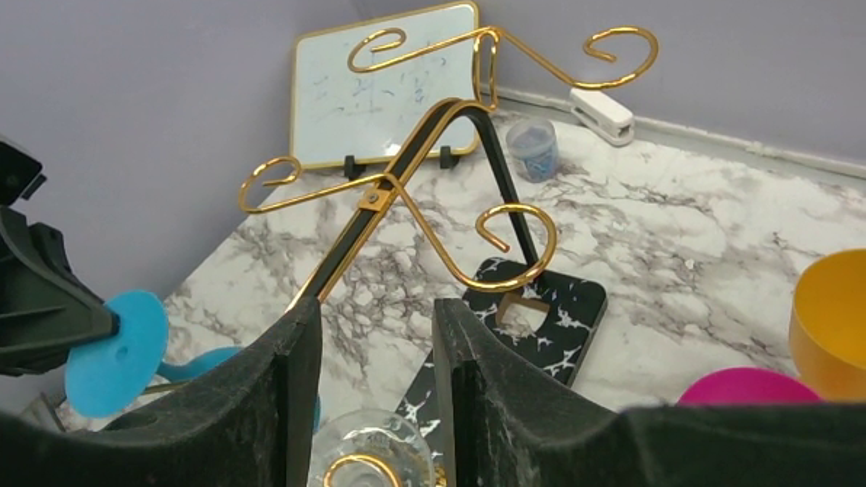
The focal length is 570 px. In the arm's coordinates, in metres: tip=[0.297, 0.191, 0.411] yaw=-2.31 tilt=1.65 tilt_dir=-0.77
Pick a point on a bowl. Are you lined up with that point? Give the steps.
Bowl: pixel (828, 310)
Where the gripper would land if lowered vertically: below the picture
Error right in the picture ≈ 0.200 m
Error up in the picture ≈ 0.117 m
Picture right, in the arm's axes = (cos(yaw), sin(yaw)) = (cos(-2.31), sin(-2.31)) = (-0.674, -0.739)
Picture up, in the arm's axes = (-sin(yaw), cos(yaw)) = (0.739, -0.674)
Move = error right × picture right + error up × picture up = 0.200 × (-0.674, -0.739) + 0.117 × (0.739, -0.674) = (-0.048, -0.227) m
Goal = tip + move = (0.297, 0.191) + (-0.048, -0.227) = (0.249, -0.036) m
Distance to move = √((-0.048)² + (-0.227)²) = 0.232 m
Lined up (within 0.02 m)? 0.232 ≥ 0.02, so no
